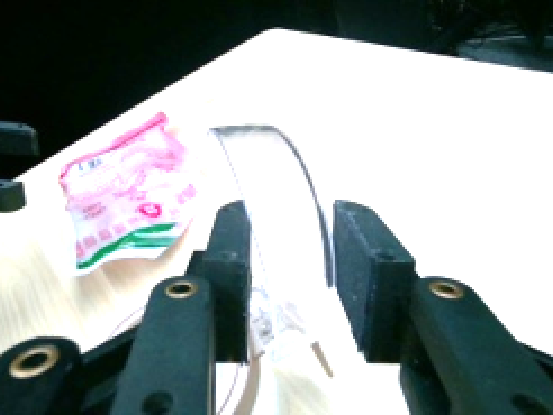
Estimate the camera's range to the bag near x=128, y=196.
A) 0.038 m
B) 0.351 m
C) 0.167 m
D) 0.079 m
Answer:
B) 0.351 m
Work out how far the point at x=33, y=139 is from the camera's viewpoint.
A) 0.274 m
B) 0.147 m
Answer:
A) 0.274 m
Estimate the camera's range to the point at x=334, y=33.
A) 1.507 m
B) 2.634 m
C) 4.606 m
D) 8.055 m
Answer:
A) 1.507 m
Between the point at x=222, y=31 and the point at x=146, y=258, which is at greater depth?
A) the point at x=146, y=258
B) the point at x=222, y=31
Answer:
B) the point at x=222, y=31
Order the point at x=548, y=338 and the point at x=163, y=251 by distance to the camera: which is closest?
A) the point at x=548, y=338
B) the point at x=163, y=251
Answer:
A) the point at x=548, y=338
